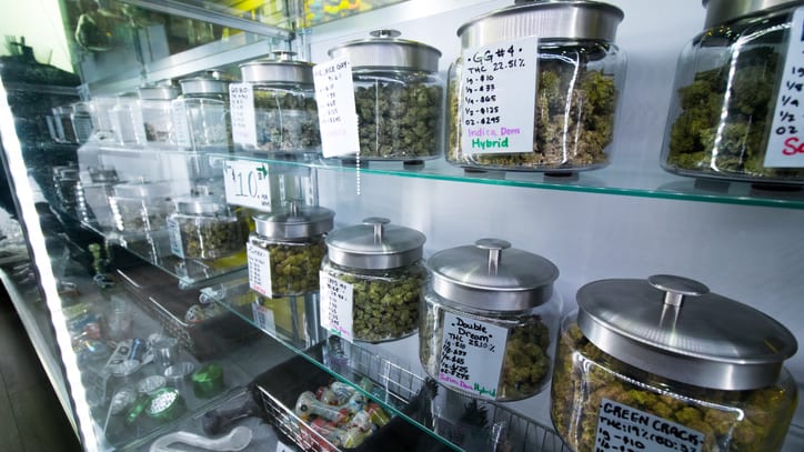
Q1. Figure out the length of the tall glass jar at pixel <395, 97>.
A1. 0.161 m.

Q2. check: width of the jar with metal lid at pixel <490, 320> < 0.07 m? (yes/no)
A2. No.

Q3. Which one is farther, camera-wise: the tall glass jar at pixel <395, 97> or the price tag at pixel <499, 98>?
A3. The tall glass jar.

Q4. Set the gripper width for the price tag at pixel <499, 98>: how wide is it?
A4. 0.069 m.

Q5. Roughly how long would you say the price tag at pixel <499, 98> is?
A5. 0.104 m.

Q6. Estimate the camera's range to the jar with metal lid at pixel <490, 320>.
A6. 0.432 m.

